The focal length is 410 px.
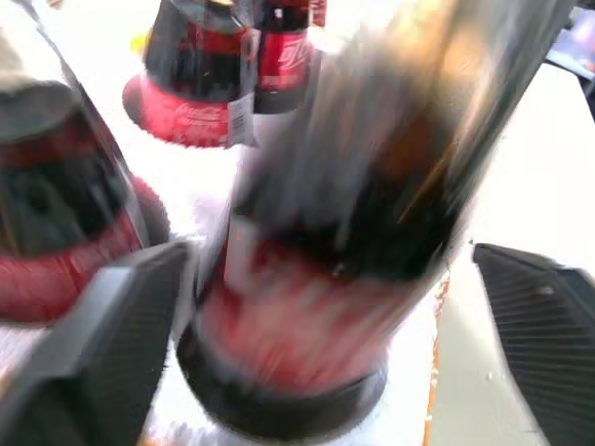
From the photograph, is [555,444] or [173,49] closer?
[555,444]

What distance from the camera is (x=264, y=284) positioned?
0.265 ft

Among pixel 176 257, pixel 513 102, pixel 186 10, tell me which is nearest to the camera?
pixel 513 102

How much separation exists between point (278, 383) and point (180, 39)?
0.413 feet

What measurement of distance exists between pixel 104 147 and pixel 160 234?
43 mm

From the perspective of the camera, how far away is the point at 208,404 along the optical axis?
0.102m

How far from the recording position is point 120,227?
0.113 metres

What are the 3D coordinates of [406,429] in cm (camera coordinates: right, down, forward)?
(3.3, 6.2, 12.0)

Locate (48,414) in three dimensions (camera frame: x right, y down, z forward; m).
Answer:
(-0.035, 0.027, 0.056)

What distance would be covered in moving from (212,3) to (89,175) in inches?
3.33

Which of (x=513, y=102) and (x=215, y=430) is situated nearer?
(x=513, y=102)

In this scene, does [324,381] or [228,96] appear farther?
[228,96]

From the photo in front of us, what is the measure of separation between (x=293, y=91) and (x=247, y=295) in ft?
0.580

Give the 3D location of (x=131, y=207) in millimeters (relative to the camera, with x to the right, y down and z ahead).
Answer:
(-49, -5, 119)

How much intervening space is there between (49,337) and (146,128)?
12.6 cm

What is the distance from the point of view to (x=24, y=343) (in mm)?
107

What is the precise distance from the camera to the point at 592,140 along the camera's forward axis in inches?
19.08

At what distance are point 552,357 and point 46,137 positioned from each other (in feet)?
0.372

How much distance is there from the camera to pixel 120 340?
0.064 metres

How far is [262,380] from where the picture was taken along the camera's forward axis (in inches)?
3.73

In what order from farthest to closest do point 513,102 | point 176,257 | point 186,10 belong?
point 186,10 → point 176,257 → point 513,102

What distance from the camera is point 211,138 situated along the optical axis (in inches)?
6.73

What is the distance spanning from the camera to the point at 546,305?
7.4 centimetres
